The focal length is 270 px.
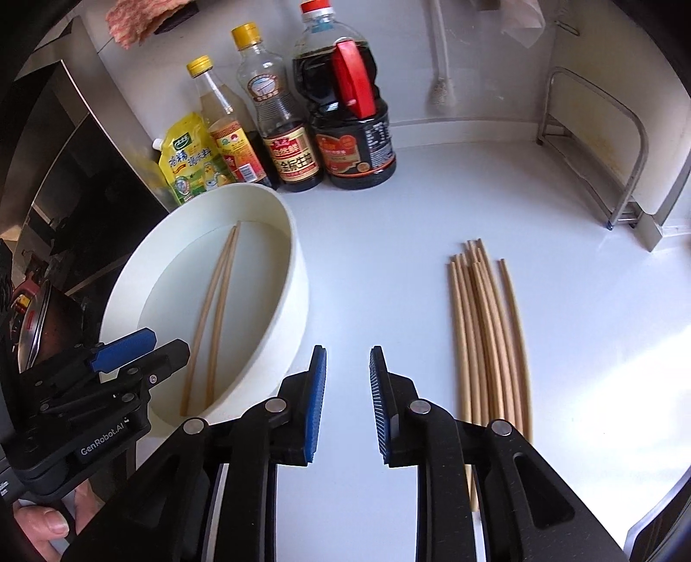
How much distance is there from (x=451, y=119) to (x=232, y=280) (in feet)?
1.288

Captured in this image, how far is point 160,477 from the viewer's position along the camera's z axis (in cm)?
4.6

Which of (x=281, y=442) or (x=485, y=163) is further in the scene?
(x=485, y=163)

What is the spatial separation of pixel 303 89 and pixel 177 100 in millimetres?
231

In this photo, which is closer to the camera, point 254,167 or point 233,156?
point 233,156

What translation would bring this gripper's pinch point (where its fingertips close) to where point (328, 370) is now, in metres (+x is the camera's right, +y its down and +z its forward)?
(-0.018, 0.031, 0.100)

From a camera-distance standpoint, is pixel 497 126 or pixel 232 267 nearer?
pixel 232 267

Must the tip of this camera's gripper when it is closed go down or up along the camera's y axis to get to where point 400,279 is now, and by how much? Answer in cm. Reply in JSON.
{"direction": "up", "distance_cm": 5.1}

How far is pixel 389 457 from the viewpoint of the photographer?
6.6cm

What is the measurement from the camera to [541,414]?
0.162 metres

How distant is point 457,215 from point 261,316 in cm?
24.1

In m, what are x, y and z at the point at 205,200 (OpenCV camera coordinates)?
(-0.184, -0.123, 0.296)

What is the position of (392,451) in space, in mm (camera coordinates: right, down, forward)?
(13, 45, 66)

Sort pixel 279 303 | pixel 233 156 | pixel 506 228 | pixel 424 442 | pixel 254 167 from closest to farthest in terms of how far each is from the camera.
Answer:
1. pixel 424 442
2. pixel 279 303
3. pixel 506 228
4. pixel 233 156
5. pixel 254 167

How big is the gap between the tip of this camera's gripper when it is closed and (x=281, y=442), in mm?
65

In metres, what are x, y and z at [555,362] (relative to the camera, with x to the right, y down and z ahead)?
(0.187, 0.061, 0.178)

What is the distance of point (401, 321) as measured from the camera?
0.776 ft

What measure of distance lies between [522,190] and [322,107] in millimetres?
276

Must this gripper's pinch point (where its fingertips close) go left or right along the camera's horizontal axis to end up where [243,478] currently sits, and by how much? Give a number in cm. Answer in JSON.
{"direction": "left", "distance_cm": 2.6}

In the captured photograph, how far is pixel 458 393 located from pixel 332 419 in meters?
0.106

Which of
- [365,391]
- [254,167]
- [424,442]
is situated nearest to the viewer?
[424,442]

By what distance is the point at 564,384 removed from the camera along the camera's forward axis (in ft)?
0.546

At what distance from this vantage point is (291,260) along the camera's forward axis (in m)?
0.191

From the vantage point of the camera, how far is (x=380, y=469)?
177 mm

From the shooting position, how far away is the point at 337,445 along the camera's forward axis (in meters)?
0.194

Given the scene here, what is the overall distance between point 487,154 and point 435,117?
10.0 centimetres

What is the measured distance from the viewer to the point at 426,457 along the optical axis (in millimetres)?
58
